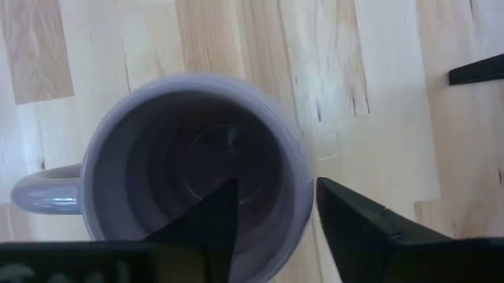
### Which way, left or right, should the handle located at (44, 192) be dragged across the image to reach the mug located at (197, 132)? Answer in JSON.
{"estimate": "right"}

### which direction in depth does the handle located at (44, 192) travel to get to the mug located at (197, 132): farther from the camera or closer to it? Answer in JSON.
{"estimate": "farther"}

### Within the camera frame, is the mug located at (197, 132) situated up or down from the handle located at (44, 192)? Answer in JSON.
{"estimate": "up"}

